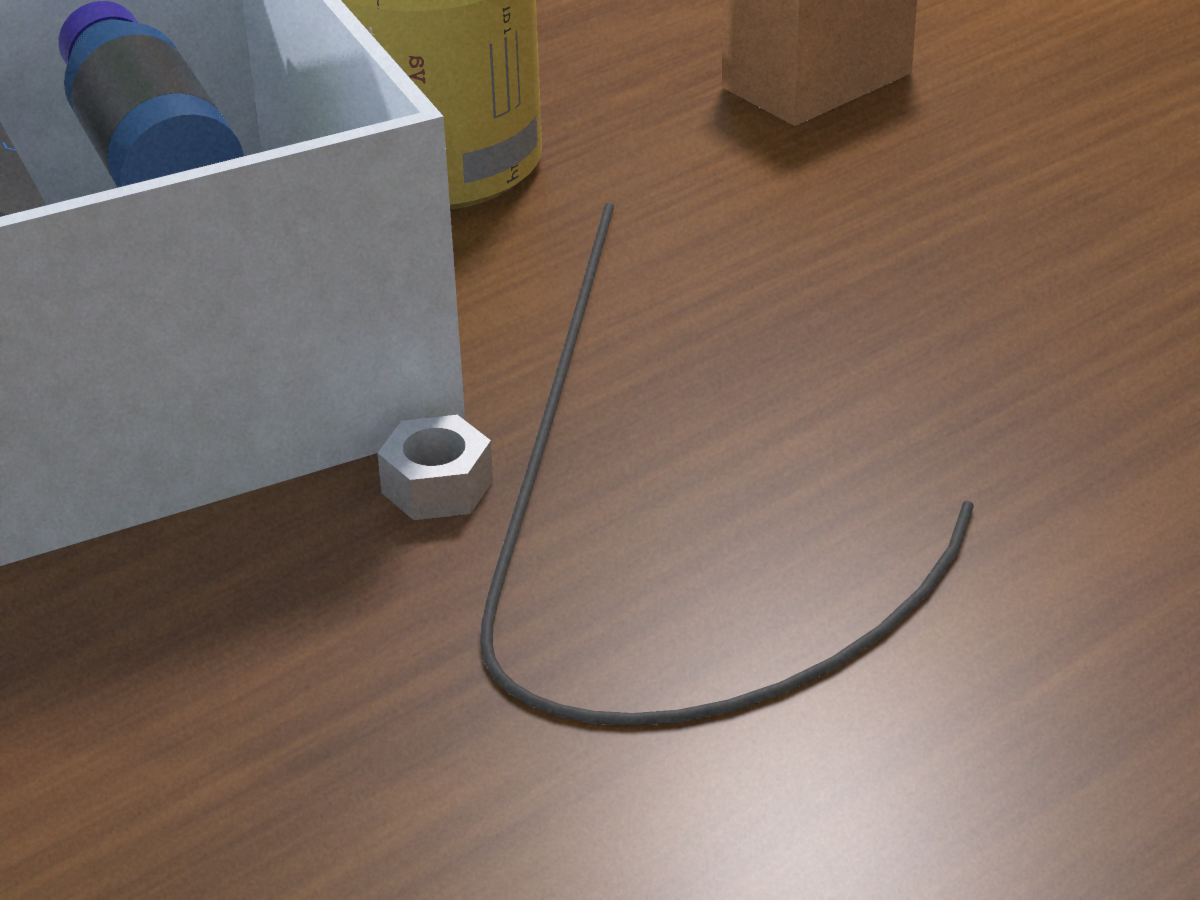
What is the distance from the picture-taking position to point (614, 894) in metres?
0.603

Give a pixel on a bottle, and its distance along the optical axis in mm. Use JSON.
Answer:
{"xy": [139, 97], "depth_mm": 742}

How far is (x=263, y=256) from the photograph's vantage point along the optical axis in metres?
0.696

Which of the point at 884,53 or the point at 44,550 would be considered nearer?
the point at 44,550

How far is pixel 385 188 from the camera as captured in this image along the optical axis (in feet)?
2.303

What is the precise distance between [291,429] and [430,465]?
48 mm

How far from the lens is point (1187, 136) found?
915 millimetres

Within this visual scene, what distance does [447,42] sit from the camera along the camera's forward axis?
83.2 centimetres

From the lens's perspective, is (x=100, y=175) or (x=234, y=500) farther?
(x=100, y=175)

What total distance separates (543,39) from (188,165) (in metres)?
0.288

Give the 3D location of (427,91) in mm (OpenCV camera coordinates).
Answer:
(-65, -134, 843)

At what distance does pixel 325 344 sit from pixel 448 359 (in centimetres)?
4.6

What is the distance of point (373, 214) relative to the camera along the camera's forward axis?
0.705 meters

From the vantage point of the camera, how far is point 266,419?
2.397ft

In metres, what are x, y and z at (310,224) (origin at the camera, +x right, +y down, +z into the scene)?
(-0.090, -0.070, 0.697)

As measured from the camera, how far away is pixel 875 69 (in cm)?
94.4

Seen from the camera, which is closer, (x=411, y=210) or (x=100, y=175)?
(x=411, y=210)

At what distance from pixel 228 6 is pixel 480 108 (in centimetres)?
10.5
